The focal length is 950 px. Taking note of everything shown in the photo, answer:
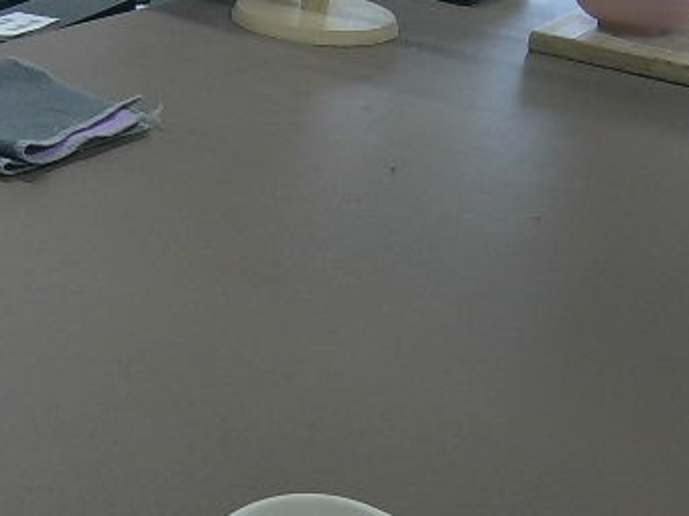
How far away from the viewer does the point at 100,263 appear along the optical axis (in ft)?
1.42

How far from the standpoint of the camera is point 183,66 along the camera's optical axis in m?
0.71

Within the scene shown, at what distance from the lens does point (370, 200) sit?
52.5 centimetres

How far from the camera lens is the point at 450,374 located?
376 millimetres

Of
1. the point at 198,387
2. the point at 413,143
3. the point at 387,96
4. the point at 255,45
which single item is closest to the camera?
the point at 198,387

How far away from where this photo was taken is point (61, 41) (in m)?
0.74

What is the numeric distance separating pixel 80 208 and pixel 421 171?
0.663 ft

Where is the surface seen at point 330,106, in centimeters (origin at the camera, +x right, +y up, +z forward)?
(-1.0, 10.4, 66.3)

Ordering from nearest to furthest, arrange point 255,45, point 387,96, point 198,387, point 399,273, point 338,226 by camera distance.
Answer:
1. point 198,387
2. point 399,273
3. point 338,226
4. point 387,96
5. point 255,45

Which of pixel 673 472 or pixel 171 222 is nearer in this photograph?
pixel 673 472

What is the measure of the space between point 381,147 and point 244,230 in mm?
152

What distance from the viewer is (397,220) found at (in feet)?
1.65

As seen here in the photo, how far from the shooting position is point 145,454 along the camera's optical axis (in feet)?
1.03

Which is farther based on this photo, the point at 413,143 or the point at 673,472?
the point at 413,143

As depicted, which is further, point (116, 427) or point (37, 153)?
point (37, 153)

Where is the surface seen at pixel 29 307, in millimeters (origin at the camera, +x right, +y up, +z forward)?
(-131, -21, 392)

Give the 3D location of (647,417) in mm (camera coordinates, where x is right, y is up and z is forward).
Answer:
(116, -61, 361)

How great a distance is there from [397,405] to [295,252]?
0.13 meters

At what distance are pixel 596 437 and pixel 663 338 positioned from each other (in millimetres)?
90

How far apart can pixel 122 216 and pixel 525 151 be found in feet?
0.89

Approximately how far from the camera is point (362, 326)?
0.40 meters

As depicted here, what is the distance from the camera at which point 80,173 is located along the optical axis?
0.52 metres

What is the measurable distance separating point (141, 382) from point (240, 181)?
20.3 cm
